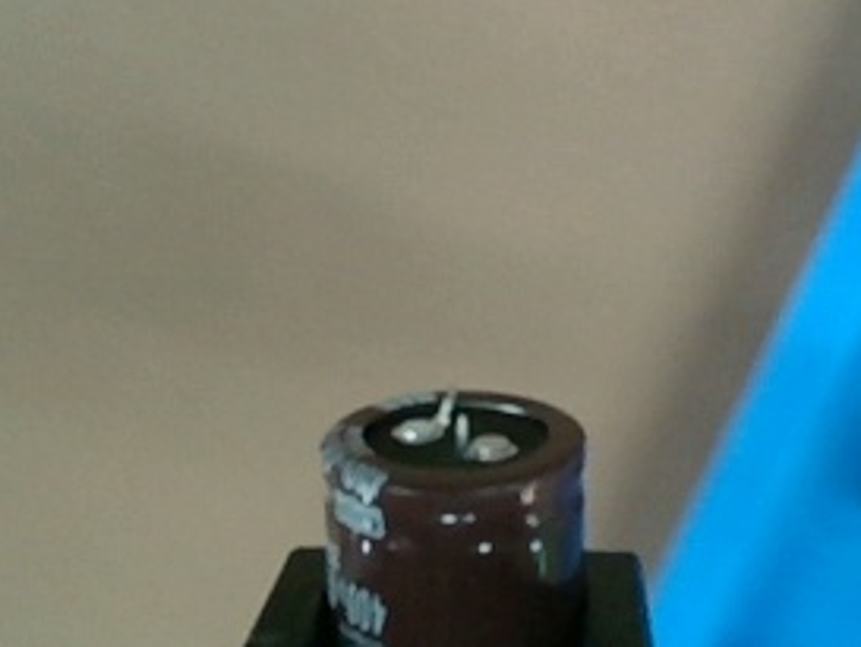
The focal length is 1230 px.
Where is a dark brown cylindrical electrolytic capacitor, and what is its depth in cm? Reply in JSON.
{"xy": [449, 617], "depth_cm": 13.0}
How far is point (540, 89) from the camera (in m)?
0.267
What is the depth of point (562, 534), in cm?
13.5
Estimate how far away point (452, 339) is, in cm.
28.6
